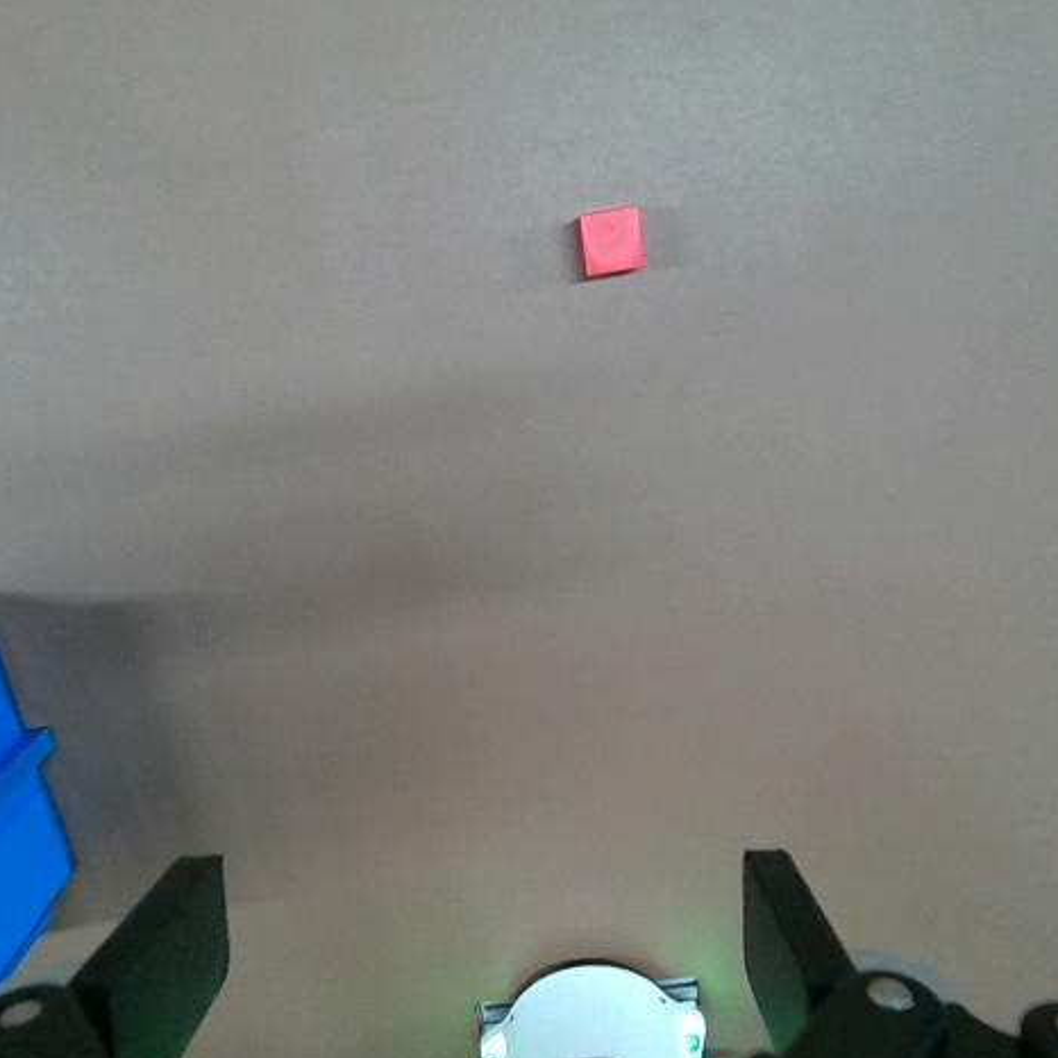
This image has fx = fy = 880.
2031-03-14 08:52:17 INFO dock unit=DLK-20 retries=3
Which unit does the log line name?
The log line names unit DLK-20.
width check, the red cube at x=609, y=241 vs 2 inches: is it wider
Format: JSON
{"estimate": false}
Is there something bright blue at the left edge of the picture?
Yes, a bright blue object is partly visible at the left edge.
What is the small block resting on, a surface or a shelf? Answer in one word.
Surface
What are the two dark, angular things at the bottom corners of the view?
The gripper's fingers
